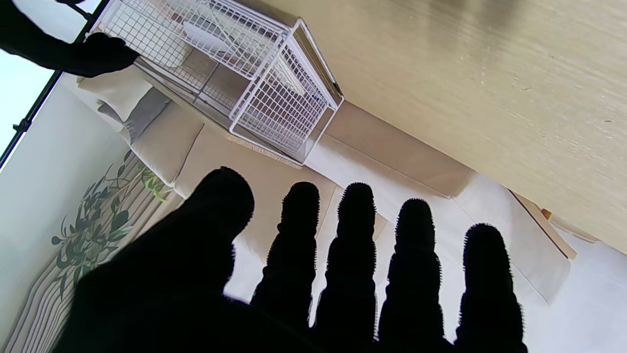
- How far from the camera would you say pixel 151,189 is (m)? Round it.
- 0.65m
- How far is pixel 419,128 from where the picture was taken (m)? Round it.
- 0.39m
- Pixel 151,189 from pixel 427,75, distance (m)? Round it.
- 0.66m
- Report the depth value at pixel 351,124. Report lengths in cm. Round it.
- 58cm
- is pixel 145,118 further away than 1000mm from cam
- No
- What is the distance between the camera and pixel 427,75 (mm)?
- 261mm
